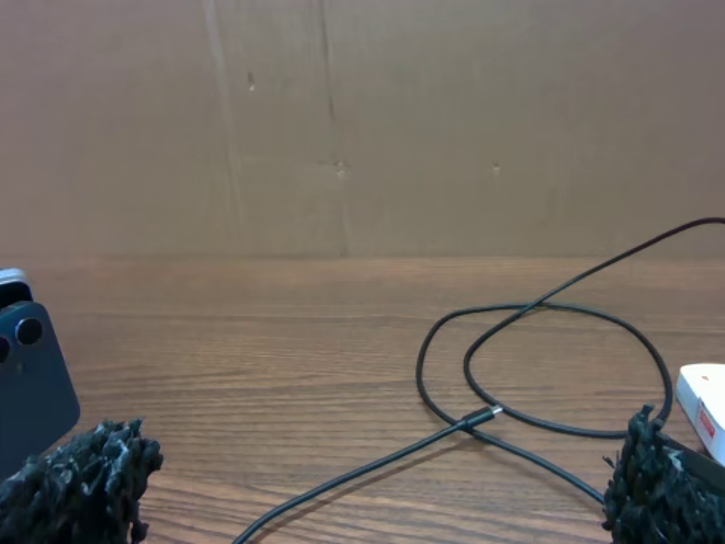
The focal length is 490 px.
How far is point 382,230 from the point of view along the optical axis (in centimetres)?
64.4

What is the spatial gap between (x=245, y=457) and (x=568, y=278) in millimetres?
395

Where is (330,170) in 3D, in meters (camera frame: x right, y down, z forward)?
(-0.041, -0.130, 0.627)

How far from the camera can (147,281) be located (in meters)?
0.653

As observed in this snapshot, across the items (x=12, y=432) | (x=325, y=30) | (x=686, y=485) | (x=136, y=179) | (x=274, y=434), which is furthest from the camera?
(x=136, y=179)

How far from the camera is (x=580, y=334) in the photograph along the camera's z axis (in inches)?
17.57

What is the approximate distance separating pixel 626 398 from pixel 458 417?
130 mm

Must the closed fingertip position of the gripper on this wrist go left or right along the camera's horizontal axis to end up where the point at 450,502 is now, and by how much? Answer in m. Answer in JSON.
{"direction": "right", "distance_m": 0.051}

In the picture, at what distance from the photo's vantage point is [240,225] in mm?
686

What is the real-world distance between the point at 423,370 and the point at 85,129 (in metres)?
0.572

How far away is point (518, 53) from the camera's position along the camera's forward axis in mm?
528

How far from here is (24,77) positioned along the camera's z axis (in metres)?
0.665

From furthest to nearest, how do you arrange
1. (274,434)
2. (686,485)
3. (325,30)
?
(325,30) > (274,434) > (686,485)

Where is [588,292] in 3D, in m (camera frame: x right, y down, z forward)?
(0.243, 0.022, 0.516)

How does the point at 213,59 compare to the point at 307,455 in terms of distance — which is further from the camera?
the point at 213,59

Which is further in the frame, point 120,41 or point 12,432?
point 120,41

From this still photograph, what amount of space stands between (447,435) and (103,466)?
299mm

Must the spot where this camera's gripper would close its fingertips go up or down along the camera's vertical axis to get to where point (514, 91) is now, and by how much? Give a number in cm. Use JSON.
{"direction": "up", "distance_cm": 23.8}

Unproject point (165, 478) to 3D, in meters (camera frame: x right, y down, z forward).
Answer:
(-0.135, 0.142, 0.342)

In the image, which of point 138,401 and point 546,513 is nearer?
point 546,513

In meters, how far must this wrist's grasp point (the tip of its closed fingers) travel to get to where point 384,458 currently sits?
0.252

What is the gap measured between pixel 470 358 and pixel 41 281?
1.958ft

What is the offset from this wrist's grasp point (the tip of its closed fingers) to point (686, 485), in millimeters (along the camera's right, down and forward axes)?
(45, -2, -23)

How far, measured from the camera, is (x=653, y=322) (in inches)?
17.72

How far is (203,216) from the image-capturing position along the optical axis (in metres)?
0.693

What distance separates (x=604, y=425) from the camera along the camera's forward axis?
34.2 cm

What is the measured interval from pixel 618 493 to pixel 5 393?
25.2 cm
